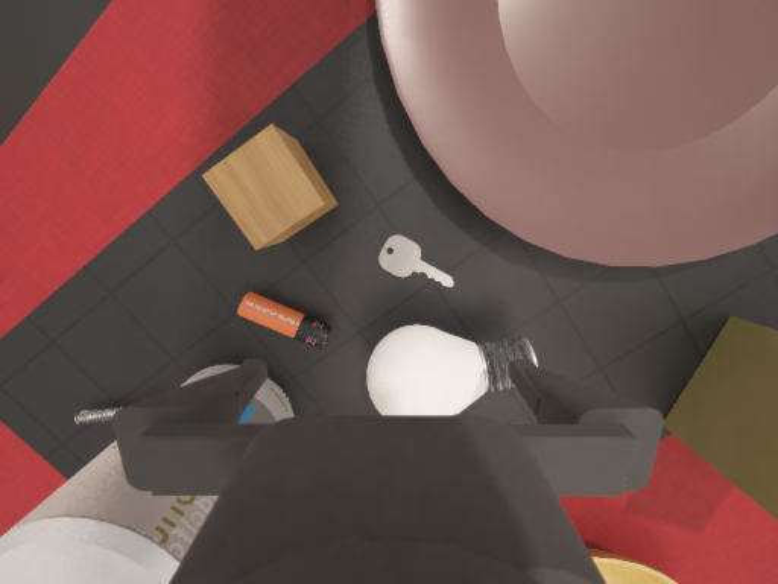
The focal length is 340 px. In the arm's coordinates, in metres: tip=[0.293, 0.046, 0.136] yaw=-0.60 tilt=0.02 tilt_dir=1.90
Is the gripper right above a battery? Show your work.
Battery: pixel (284, 320)
Where the gripper would land: (390, 316)
Gap right in the picture ≈ -0.058 m
Gap up in the picture ≈ 0.002 m
Picture right, in the arm's axes = (cos(yaw), sin(yaw)) = (cos(-0.60), sin(-0.60)) = (0.825, -0.565)
Picture up, in the arm's axes = (-sin(yaw), cos(yaw)) = (0.565, 0.825)
Move = gap right × picture right + gap up × picture up = -0.058 × (0.825, -0.565) + 0.002 × (0.565, 0.825) = (-0.047, 0.034) m
New position = tip + move = (0.293, 0.046) + (-0.047, 0.034) = (0.246, 0.080) m
Distance to move = √((-0.047)² + 0.034²) = 0.058 m
Lined up (within 0.02 m)? 0.058 ≥ 0.02, so no
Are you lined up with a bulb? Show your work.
Bulb: pixel (438, 370)
Where the gripper would land: (390, 316)
Gap right in the picture ≈ 0.022 m
Gap up in the picture ≈ -0.009 m
Picture right, in the arm's axes = (cos(yaw), sin(yaw)) = (cos(-0.60), sin(-0.60)) = (0.825, -0.565)
Picture up, in the arm's axes = (-sin(yaw), cos(yaw)) = (0.565, 0.825)
Move = gap right × picture right + gap up × picture up = 0.022 × (0.825, -0.565) + (-0.009) × (0.565, 0.825) = (0.013, -0.020) m
New position = tip + move = (0.293, 0.046) + (0.013, -0.020) = (0.306, 0.026) m
Distance to move = √(0.013² + (-0.020)²) = 0.024 m
Lined up (within 0.02 m)? 0.024 ≥ 0.02, so no
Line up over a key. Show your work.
Key: pixel (409, 260)
Where the gripper would land: (390, 316)
Gap right in the picture ≈ 0.010 m
Gap up in the picture ≈ 0.033 m
Picture right, in the arm's axes = (cos(yaw), sin(yaw)) = (cos(-0.60), sin(-0.60)) = (0.825, -0.565)
Picture up, in the arm's axes = (-sin(yaw), cos(yaw)) = (0.565, 0.825)
Move = gap right × picture right + gap up × picture up = 0.010 × (0.825, -0.565) + 0.033 × (0.565, 0.825) = (0.027, 0.022) m
New position = tip + move = (0.293, 0.046) + (0.027, 0.022) = (0.320, 0.068) m
Distance to move = √(0.027² + 0.022²) = 0.035 m
Lined up to begin with (within 0.02 m)? 0.035 ≥ 0.02, so no
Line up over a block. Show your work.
Block: pixel (269, 187)
Where the gripper would land: (390, 316)
Gap right in the picture ≈ -0.052 m
Gap up in the picture ≈ 0.070 m
Picture right, in the arm's axes = (cos(yaw), sin(yaw)) = (cos(-0.60), sin(-0.60)) = (0.825, -0.565)
Picture up, in the arm's axes = (-sin(yaw), cos(yaw)) = (0.565, 0.825)
Move = gap right × picture right + gap up × picture up = -0.052 × (0.825, -0.565) + 0.070 × (0.565, 0.825) = (-0.003, 0.087) m
New position = tip + move = (0.293, 0.046) + (-0.003, 0.087) = (0.290, 0.133) m
Distance to move = √((-0.003)² + 0.087²) = 0.087 m
Lined up to begin with (within 0.02 m)? 0.087 ≥ 0.02, so no
